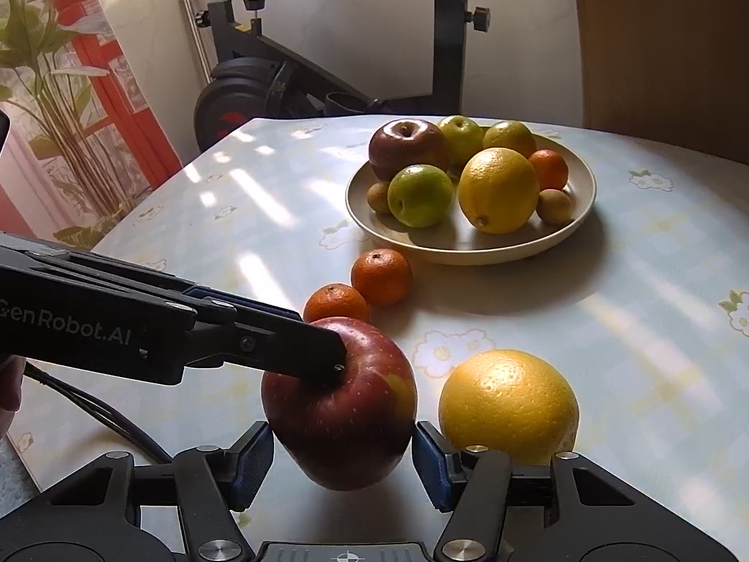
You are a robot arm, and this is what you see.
**Question:** Would a person carrying the smooth yellow-green round fruit at [507, 400] over to the small orange at [381, 272] have to move it toward the right or the left side of the photo?
**Answer:** left

**Question:** To get to the smooth yellow-green round fruit at [507, 400], does the green apple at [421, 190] need to travel up or down in the frame?
**Answer:** down

**Question:** With the camera as the reference point, is the green apple farther or closer than the smooth yellow-green round fruit at [507, 400]?
**Answer:** farther

**Question:** In this photo, would you say the small orange at [381, 272] is down or up from the smooth yellow-green round fruit at [507, 400]?
**Answer:** up

